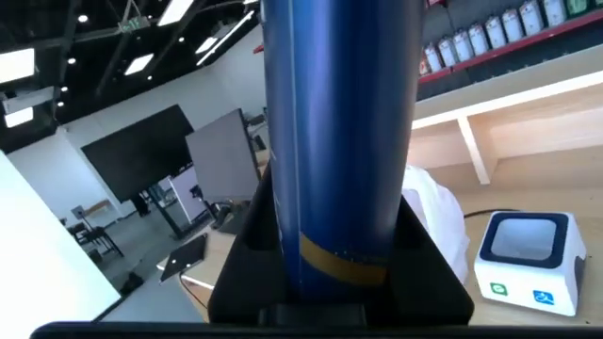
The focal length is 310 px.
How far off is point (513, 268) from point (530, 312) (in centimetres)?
5.8

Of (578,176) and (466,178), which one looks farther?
(466,178)

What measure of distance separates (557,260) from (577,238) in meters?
0.073

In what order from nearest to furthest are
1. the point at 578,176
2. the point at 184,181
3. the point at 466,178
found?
the point at 578,176, the point at 466,178, the point at 184,181

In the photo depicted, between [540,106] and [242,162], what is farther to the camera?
[242,162]

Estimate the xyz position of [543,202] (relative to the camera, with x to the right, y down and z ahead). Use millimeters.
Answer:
(406, 55, 511)

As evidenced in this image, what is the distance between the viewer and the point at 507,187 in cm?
59.2

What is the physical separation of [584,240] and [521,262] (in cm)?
13.5

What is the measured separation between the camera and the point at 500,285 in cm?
38.2

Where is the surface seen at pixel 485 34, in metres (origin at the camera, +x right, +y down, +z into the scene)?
(1.146, -0.843, 1.889)

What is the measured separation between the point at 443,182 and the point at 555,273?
15.90 inches

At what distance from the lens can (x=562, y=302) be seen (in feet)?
1.117

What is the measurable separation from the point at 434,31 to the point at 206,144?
6.275 feet

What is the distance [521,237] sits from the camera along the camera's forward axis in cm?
40.3

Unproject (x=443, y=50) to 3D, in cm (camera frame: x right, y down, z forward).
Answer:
(94.7, -79.7, 203.1)

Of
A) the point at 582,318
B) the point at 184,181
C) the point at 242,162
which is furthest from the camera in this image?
the point at 184,181

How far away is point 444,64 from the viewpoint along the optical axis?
2.098 metres

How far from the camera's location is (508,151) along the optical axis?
2.184ft

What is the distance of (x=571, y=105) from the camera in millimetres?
552

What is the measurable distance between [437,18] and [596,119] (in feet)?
6.336

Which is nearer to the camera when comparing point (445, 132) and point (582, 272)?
point (582, 272)

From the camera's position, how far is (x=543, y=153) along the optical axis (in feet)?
2.030

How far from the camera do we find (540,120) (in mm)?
594
